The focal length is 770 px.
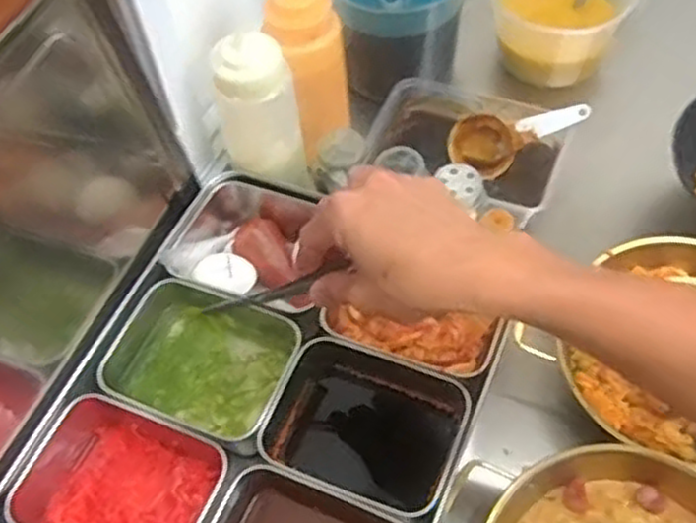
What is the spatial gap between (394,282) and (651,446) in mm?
256

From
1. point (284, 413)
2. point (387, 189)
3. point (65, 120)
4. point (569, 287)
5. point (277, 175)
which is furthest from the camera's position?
point (65, 120)

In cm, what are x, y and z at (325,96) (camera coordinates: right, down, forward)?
(-1.9, -14.0, 66.1)

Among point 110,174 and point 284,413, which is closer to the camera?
point 284,413

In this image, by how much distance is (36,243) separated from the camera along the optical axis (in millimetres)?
666

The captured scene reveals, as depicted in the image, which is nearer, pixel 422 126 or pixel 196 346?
pixel 196 346

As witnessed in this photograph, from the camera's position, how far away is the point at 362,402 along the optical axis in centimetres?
70.9

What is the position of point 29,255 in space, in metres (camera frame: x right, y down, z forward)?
(-0.268, -0.005, 0.661)

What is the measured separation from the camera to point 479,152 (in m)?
0.708

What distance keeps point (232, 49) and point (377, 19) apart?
159mm

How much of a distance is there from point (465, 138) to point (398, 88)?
0.251 ft

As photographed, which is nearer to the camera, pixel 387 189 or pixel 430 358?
pixel 387 189

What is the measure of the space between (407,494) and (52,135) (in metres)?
0.462

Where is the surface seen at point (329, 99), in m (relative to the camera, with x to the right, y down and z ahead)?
(-0.016, -0.138, 0.667)

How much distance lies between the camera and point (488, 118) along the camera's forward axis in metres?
0.698

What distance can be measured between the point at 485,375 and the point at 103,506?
29.1cm

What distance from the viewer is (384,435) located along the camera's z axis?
70.9 centimetres

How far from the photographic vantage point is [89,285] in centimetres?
67.9

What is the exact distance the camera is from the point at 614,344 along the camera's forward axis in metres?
0.374

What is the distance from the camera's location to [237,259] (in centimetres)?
64.5

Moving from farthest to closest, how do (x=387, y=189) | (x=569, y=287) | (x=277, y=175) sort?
(x=277, y=175)
(x=387, y=189)
(x=569, y=287)

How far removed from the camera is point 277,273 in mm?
658

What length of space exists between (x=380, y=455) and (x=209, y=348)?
0.648 feet
